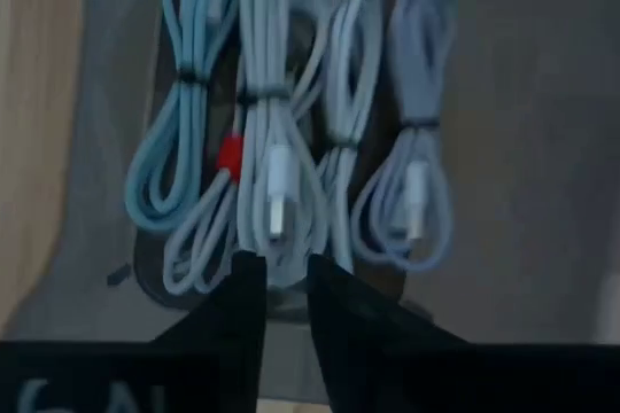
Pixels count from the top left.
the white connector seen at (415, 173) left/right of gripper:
Right.
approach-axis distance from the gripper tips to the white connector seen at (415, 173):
4.7 centimeters.
